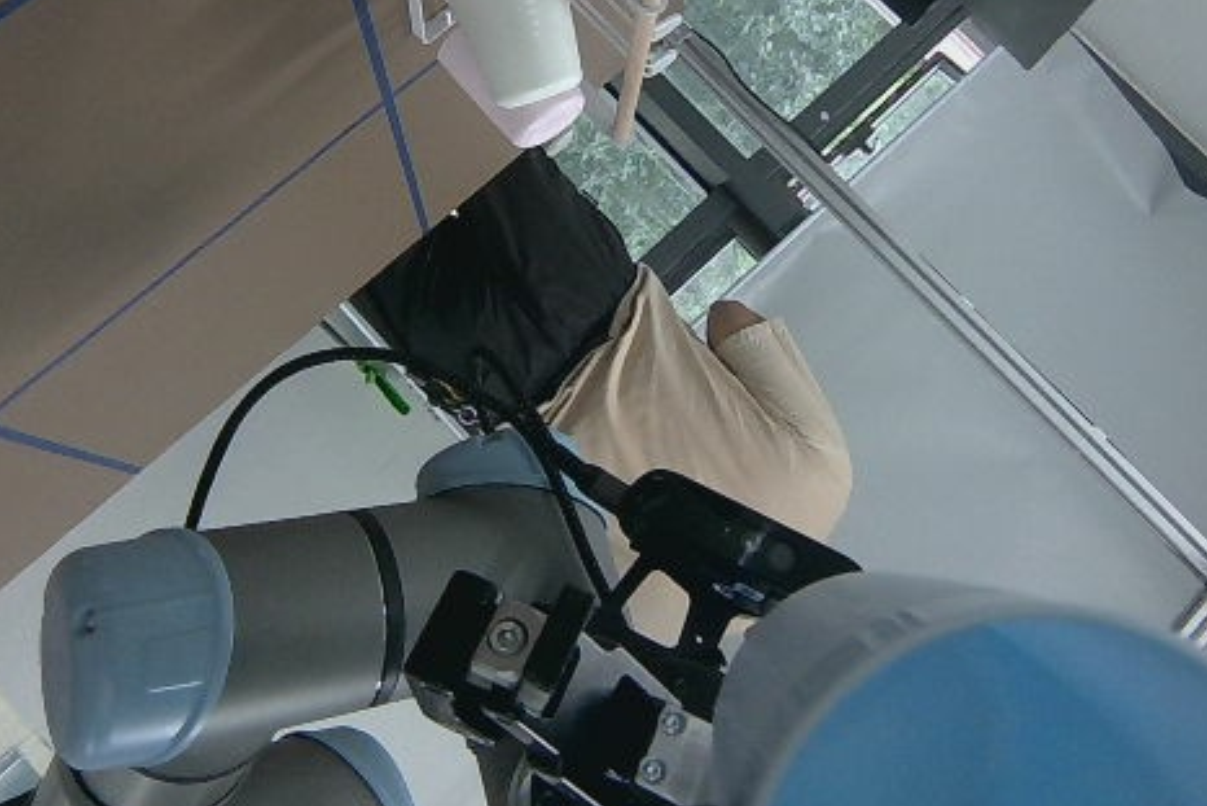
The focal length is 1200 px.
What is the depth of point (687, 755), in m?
0.34
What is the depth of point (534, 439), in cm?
48.5
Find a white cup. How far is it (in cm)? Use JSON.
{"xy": [506, 3], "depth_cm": 71.2}
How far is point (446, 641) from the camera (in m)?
0.32
